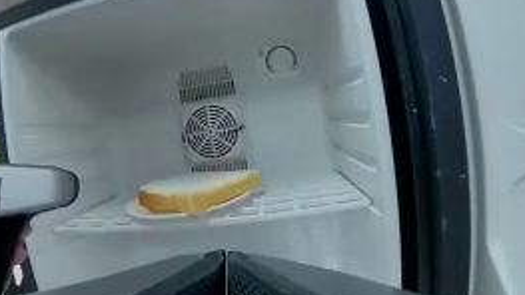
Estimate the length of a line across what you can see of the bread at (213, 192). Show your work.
Physical size ≈ 13.5 cm
Endpoints: (138, 198), (255, 189)
Size in pixels = sqrt((255 - 138)^2 + (198 - 189)^2) = 117 px
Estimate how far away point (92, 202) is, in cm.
40.4
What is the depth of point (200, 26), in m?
0.384
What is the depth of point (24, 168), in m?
0.157
